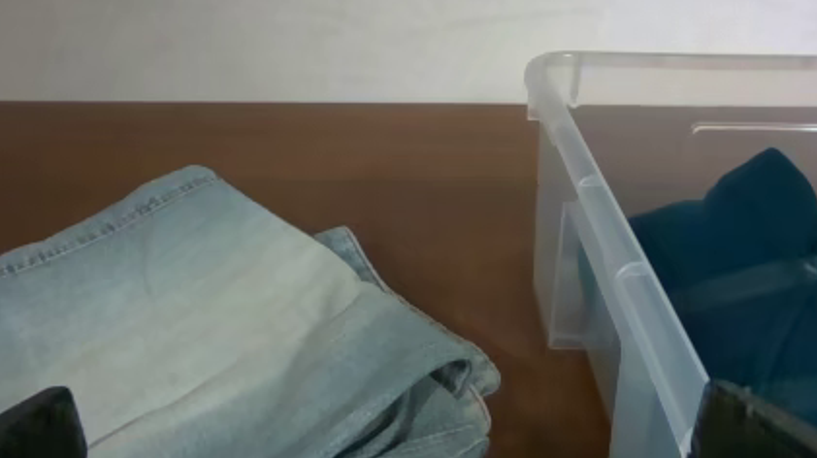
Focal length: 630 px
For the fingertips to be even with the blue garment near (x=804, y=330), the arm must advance 12.4cm.
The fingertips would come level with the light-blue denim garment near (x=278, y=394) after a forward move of 13.0cm.
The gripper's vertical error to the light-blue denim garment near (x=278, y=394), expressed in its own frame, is 12.0cm down.
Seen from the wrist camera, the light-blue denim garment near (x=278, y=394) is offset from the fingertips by 4.8cm to the left.
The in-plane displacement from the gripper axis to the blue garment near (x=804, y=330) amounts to 15.9cm to the right and 8.1cm down.
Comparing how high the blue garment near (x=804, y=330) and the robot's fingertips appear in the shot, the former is higher.
